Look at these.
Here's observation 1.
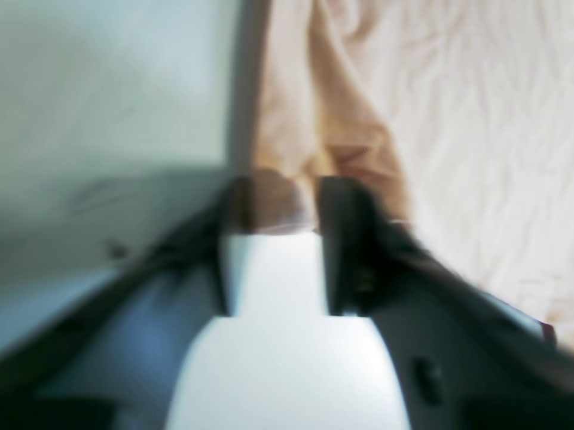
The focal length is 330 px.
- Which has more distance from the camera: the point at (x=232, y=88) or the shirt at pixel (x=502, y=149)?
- Of the shirt at pixel (x=502, y=149) and the point at (x=232, y=88), the more distant from the viewpoint is the shirt at pixel (x=502, y=149).
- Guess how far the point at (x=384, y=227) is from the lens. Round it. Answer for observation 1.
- The distance between the lens and the point at (x=384, y=227) is 3 inches.
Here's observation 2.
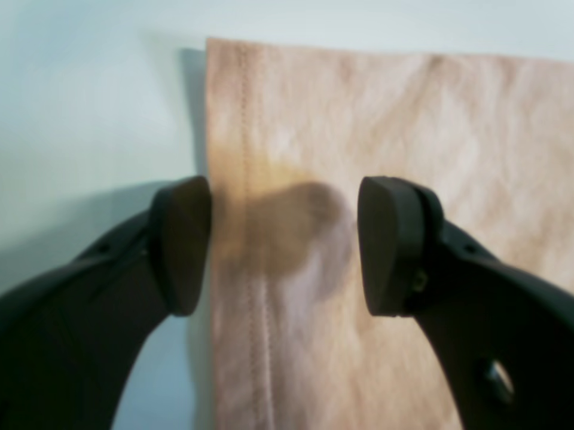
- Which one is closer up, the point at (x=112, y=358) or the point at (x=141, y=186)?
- Between the point at (x=112, y=358) and the point at (x=141, y=186), the one more in the foreground is the point at (x=112, y=358).
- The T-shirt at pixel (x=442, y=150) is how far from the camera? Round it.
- In this image, the depth of the T-shirt at pixel (x=442, y=150) is roughly 6 inches.
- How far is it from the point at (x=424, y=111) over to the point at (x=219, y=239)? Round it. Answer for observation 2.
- The distance of the point at (x=424, y=111) from the point at (x=219, y=239) is about 4 inches.
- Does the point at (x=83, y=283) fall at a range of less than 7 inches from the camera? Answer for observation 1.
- Yep.
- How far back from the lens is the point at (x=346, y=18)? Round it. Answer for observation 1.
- The estimated depth of the point at (x=346, y=18) from the camera is 6 inches.
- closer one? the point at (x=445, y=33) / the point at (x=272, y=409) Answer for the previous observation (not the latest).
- Looking at the point at (x=445, y=33) and the point at (x=272, y=409), the camera sits closer to the point at (x=272, y=409).
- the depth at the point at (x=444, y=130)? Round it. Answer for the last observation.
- Measured from the camera, the point at (x=444, y=130) is 6 inches away.
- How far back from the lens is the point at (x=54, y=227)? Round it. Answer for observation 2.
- Along the camera's viewing axis, the point at (x=54, y=227) is 5 inches out.
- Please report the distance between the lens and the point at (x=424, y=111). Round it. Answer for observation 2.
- The distance between the camera and the point at (x=424, y=111) comes out to 6 inches.
